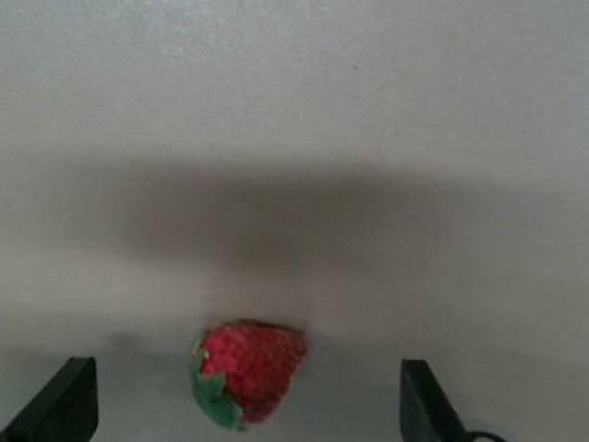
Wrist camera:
### Not the length, the width: how wide is the red strawberry at 244,363? [inches] Digits only.
1.2

### Distance of the red strawberry at 244,363 from the lens? [inches] Digits only.
5.9

